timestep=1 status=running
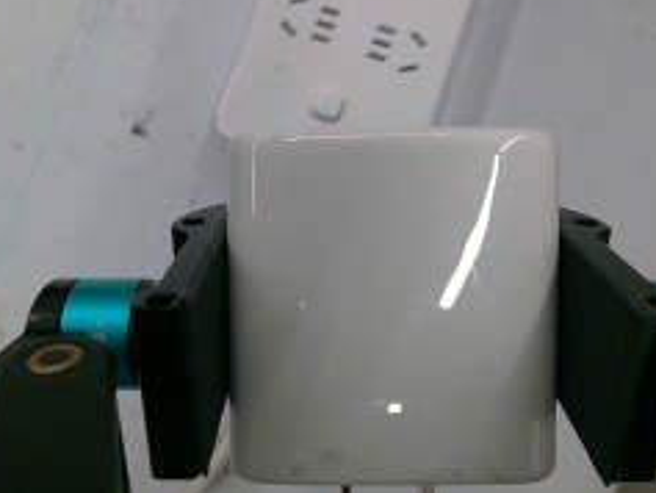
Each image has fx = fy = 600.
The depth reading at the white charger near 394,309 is 0.074 m.
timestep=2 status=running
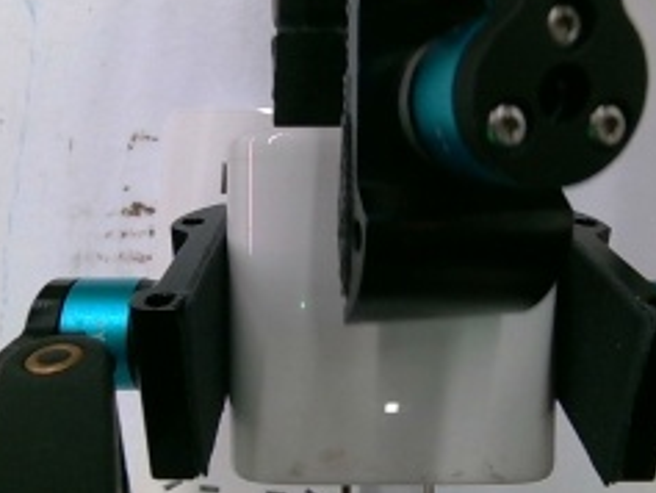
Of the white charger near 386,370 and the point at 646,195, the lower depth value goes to the white charger near 386,370.
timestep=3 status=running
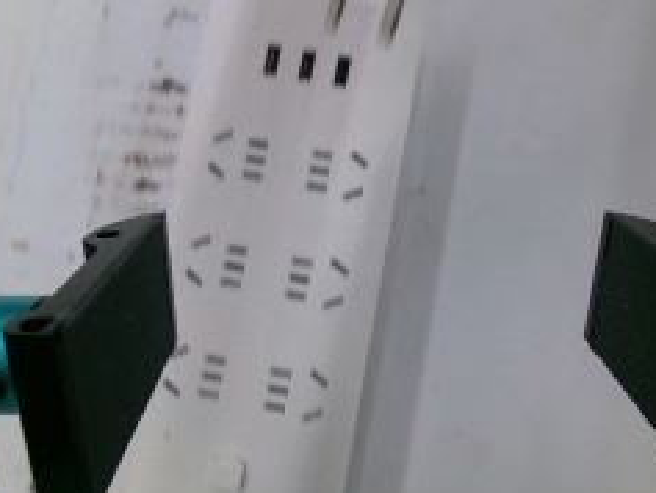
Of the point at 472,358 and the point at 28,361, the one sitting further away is the point at 472,358.
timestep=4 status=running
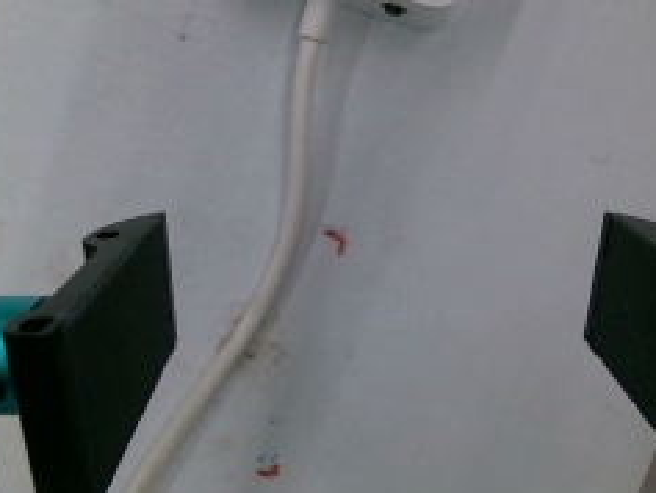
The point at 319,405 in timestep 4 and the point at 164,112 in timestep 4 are 0.127 m apart.
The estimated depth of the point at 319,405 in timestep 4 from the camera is 0.236 m.
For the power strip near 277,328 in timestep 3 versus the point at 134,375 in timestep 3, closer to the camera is the point at 134,375 in timestep 3.
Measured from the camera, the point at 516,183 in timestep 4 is 0.223 m away.
